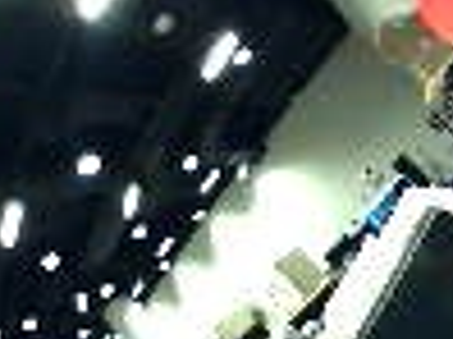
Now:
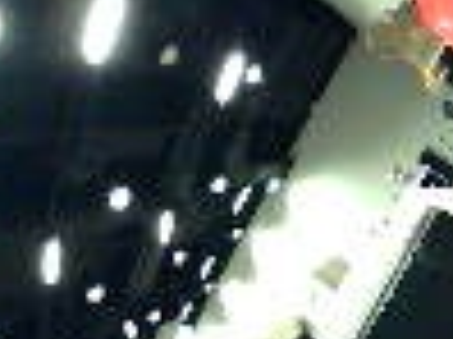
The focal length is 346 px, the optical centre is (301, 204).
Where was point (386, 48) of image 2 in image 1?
[392, 51]
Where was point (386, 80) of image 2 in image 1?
[374, 79]
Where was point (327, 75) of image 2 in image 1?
[313, 65]
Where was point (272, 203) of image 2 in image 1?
[239, 188]
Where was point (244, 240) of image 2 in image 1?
[206, 222]
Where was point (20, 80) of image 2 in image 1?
[4, 26]
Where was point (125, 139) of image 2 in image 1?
[101, 104]
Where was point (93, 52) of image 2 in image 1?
[89, 5]
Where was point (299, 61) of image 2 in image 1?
[290, 48]
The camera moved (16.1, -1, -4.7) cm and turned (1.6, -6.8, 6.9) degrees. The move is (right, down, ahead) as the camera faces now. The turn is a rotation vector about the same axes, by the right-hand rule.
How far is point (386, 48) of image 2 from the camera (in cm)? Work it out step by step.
Same point in image 1: (392, 51)
Lens distortion: too large to triangulate
Depth by eye ≈ 203.7 cm
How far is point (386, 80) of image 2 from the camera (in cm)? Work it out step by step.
Same point in image 1: (374, 79)
Lens distortion: too large to triangulate
Depth by eye ≈ 577.1 cm
